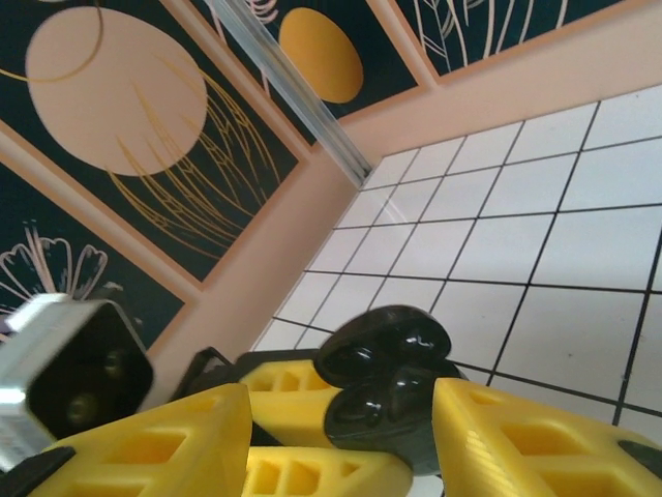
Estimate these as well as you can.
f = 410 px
The spot at pixel (190, 155) is at a depth of 694 mm.
The spot at pixel (342, 112) is at a depth of 807 mm.
The spot at pixel (400, 117) is at a depth of 738 mm.
The spot at pixel (375, 155) is at a depth of 857 mm.
The spot at pixel (452, 81) is at a depth of 624 mm.
The spot at pixel (414, 25) is at a depth of 587 mm.
The camera sees the spot at pixel (567, 427) at a depth of 66 mm.
